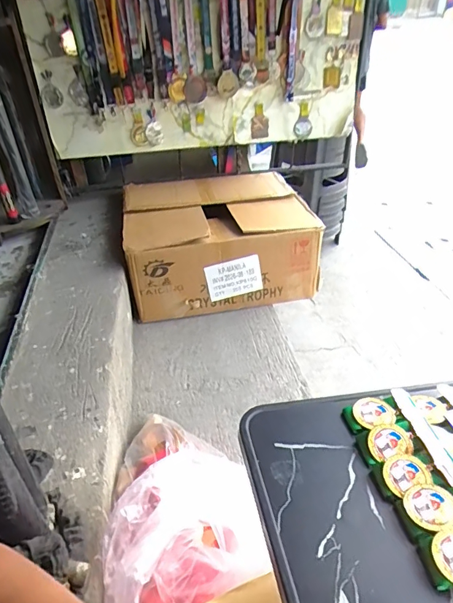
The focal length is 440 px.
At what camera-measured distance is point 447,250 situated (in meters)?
2.506

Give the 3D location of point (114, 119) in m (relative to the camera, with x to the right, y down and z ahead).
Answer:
(-0.365, -0.595, 1.431)

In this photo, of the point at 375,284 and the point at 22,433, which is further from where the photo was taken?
the point at 375,284

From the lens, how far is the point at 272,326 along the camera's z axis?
1273mm

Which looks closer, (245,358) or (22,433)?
(22,433)

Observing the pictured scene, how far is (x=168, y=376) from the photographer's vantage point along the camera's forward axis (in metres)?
1.143

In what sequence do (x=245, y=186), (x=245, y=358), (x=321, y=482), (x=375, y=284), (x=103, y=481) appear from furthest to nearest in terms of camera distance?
(x=375, y=284) > (x=245, y=186) > (x=245, y=358) > (x=103, y=481) > (x=321, y=482)

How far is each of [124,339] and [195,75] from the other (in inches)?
33.03

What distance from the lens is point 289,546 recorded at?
0.320 meters

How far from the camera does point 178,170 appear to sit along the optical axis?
5.348 feet

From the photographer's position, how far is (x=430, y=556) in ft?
1.015

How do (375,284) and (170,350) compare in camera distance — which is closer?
(170,350)

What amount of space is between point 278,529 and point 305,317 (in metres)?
1.440

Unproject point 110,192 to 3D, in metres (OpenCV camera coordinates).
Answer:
(-0.422, -0.395, 1.593)

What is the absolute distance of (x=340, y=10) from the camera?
4.437 ft

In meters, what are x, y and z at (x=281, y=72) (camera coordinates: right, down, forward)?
(0.176, -0.735, 1.409)

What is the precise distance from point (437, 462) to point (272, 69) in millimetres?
1344

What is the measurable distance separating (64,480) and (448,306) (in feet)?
5.940

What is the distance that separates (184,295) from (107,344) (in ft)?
1.178

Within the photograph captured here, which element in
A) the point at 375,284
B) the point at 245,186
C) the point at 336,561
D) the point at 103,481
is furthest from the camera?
the point at 375,284

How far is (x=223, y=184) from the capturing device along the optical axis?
1.551 metres

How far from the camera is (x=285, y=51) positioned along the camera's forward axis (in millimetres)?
1372

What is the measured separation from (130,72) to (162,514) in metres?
1.144
